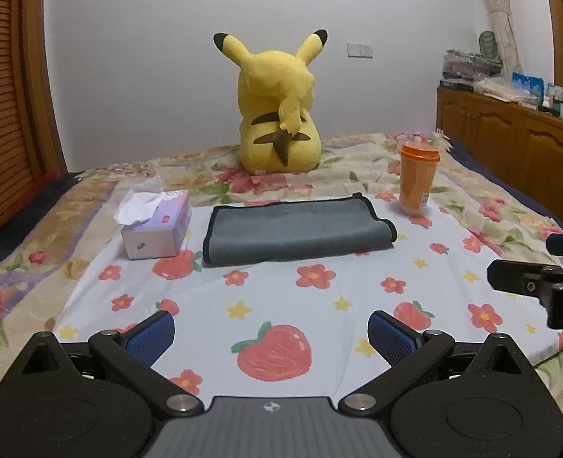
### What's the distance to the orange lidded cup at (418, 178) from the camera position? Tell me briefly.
I'd estimate 51.7 cm.

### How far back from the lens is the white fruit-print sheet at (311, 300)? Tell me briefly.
About 36.2 cm.

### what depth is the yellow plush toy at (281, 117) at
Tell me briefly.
The yellow plush toy at (281, 117) sits about 74.0 cm away.

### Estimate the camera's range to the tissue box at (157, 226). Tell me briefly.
Roughly 43.3 cm.

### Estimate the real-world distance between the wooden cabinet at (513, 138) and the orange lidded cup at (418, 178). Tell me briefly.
I'd say 118.4 cm.

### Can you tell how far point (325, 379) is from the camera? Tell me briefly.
It's about 25.9 cm away.

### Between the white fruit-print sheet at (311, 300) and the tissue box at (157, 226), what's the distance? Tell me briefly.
About 25.3 cm, straight-line.

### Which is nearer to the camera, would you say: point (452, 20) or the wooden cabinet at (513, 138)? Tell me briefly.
The wooden cabinet at (513, 138), by the look of it.

